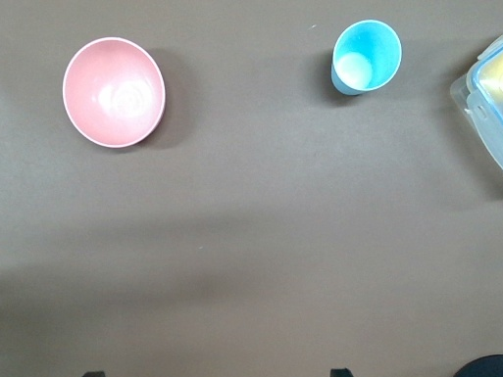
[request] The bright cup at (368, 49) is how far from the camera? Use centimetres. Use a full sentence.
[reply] The bright cup at (368, 49) lies at roughly 48.2 cm from the camera.
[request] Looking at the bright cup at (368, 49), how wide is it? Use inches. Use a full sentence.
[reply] A gripper closing on the bright cup at (368, 49) needs an opening of about 3.2 in.
